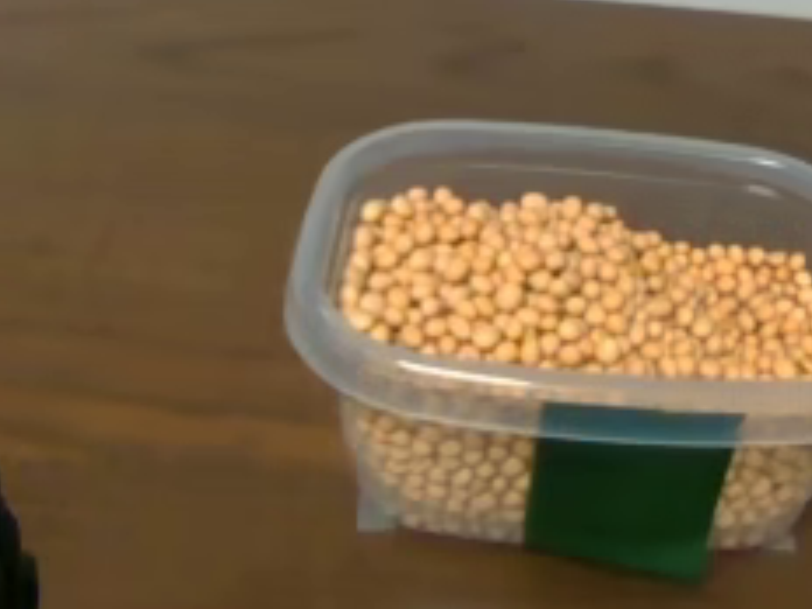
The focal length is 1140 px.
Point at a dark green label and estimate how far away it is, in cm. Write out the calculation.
Location: (624, 495)
Opposite edges: (537, 464), (715, 500)
Size in pixels = √((715 − 537)² + (500 − 464)²) = 182 px
True size ≈ 4.4 cm
Depth = focal length × true size ÷ size in pixels = 1140 × 4.4 ÷ 182 = 27.6 cm
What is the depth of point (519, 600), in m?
0.286
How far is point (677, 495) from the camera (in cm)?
27.3
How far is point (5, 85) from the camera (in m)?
0.475
